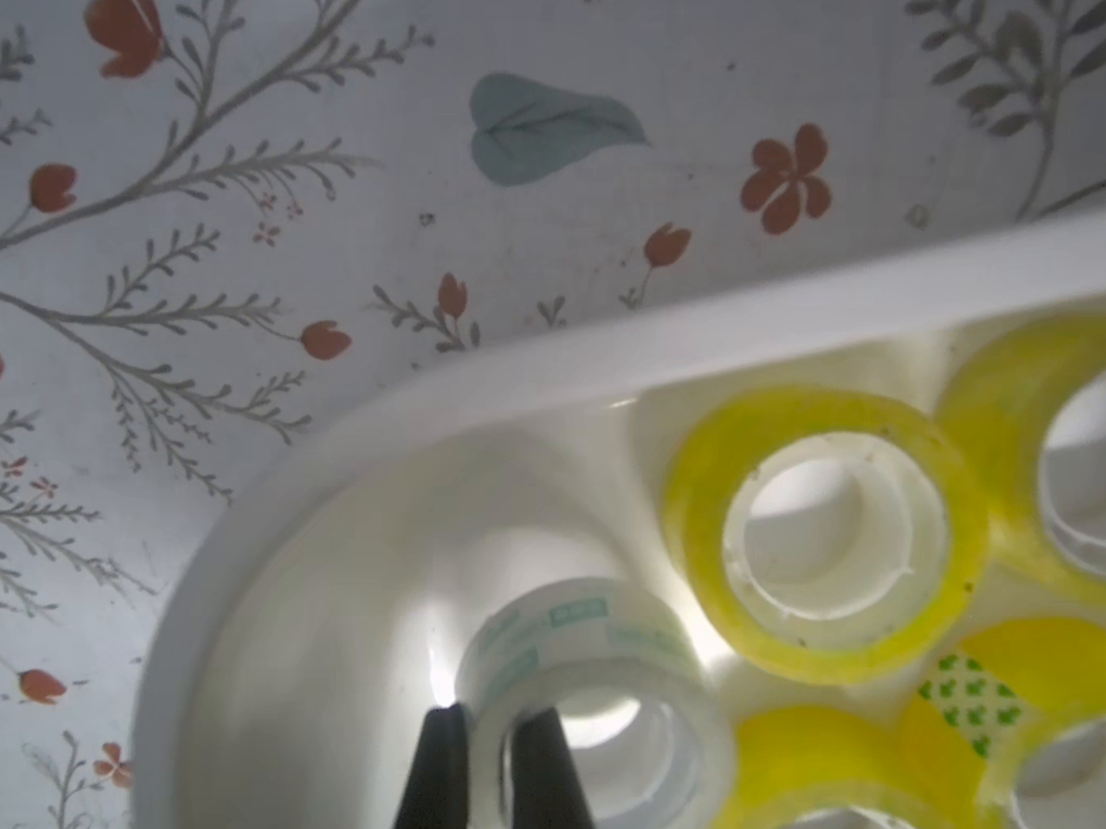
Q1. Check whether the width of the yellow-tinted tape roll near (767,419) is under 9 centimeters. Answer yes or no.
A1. Yes

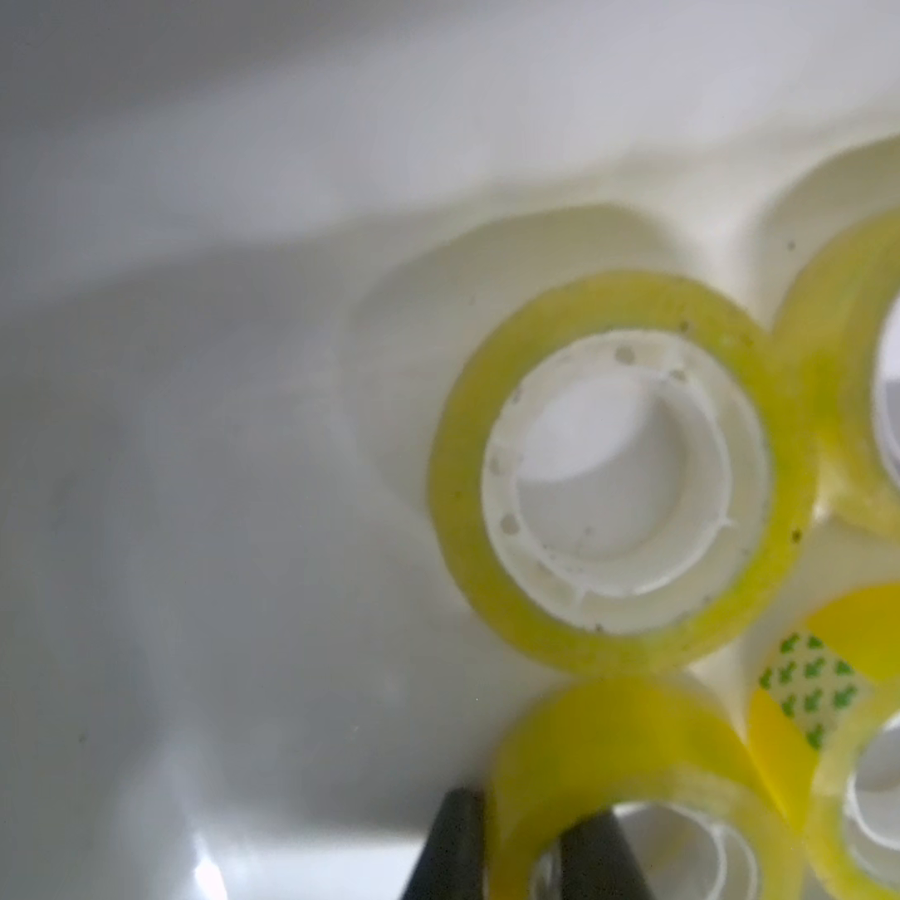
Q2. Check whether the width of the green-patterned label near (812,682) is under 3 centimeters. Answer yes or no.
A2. Yes

